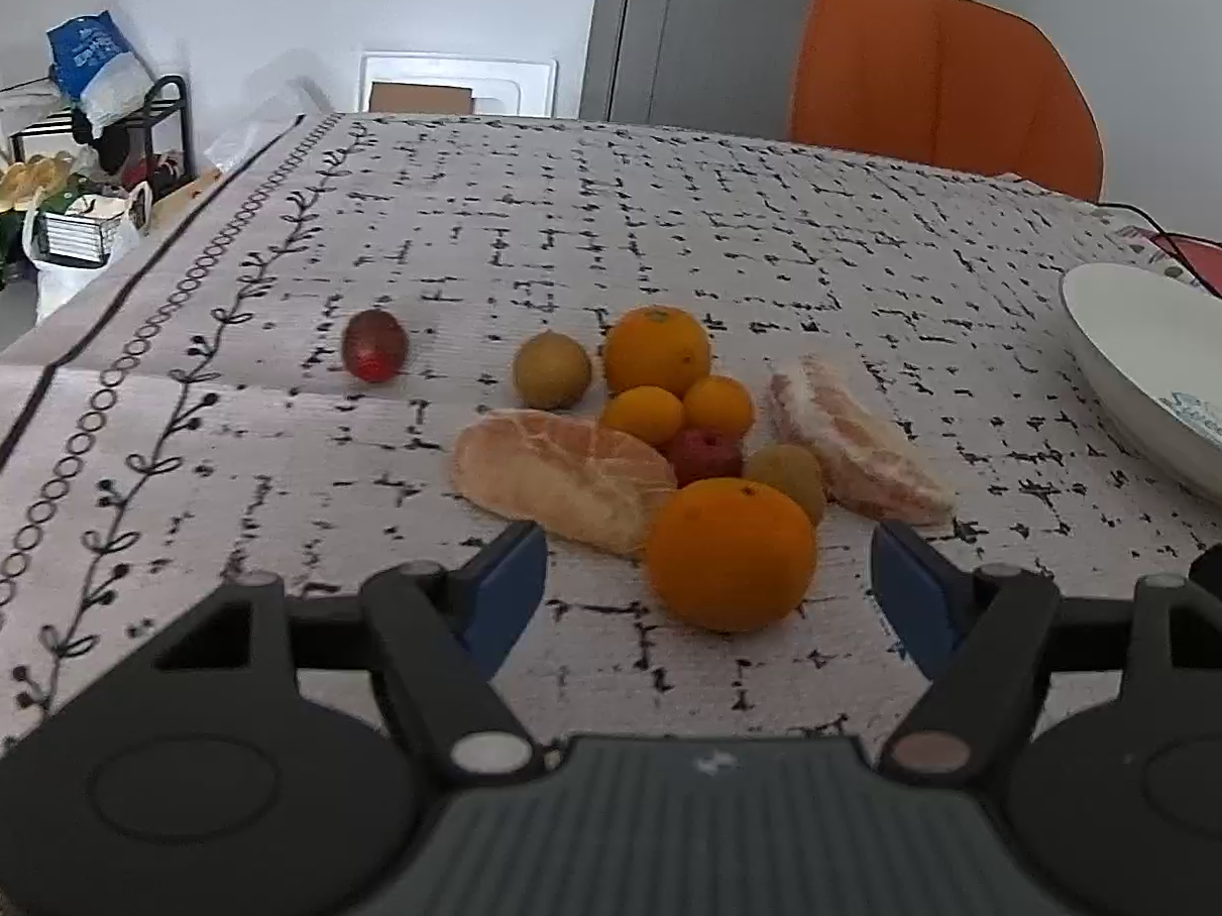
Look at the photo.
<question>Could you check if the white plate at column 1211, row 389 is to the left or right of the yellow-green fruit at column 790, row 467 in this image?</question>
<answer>right</answer>
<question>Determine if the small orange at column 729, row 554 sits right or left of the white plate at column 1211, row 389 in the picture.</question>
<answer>left</answer>
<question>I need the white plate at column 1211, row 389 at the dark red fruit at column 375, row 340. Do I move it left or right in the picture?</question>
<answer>left</answer>
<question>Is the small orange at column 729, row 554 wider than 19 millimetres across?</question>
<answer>yes</answer>
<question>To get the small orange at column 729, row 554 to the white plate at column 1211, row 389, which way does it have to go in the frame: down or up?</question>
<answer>up</answer>
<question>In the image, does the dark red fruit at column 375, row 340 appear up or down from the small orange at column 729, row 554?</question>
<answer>up</answer>
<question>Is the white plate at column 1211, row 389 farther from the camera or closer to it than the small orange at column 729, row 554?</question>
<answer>farther</answer>
